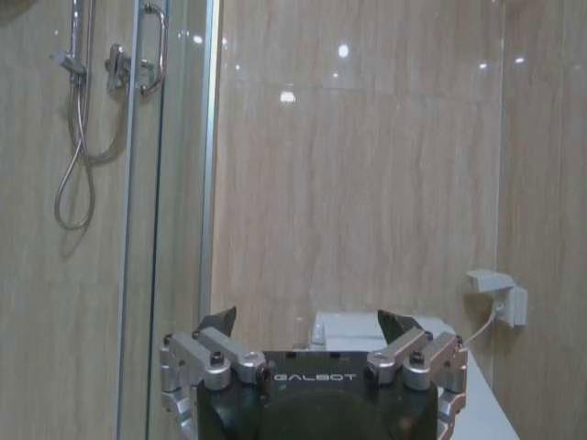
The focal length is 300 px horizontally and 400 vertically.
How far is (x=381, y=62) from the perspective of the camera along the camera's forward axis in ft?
3.56

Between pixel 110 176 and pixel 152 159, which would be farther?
pixel 110 176

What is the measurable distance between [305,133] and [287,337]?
554 mm

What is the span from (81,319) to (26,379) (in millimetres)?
226

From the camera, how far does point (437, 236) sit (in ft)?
3.57

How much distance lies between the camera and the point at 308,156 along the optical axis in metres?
1.08

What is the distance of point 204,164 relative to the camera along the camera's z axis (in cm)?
104.1

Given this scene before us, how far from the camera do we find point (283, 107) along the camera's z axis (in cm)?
107.6

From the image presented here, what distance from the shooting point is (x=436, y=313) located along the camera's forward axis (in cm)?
108.5

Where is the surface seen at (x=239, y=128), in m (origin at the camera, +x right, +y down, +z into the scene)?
(-0.210, -0.258, 1.072)

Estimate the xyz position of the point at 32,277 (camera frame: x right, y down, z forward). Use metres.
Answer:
(-0.916, 0.135, 1.023)

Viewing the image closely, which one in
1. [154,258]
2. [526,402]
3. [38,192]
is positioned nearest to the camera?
[154,258]

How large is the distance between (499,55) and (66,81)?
155.7cm

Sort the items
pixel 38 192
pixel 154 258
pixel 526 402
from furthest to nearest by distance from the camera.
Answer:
pixel 38 192
pixel 526 402
pixel 154 258

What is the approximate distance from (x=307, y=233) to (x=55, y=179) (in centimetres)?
89.5

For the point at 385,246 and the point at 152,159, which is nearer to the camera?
the point at 152,159

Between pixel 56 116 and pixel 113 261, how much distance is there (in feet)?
1.42

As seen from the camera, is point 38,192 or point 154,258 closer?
point 154,258

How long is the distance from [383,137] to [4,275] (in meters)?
1.37

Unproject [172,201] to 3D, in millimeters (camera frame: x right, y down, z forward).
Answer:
(-373, -53, 887)

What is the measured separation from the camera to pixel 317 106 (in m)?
1.08

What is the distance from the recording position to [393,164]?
1085 mm

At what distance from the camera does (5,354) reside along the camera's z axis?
3.311 ft
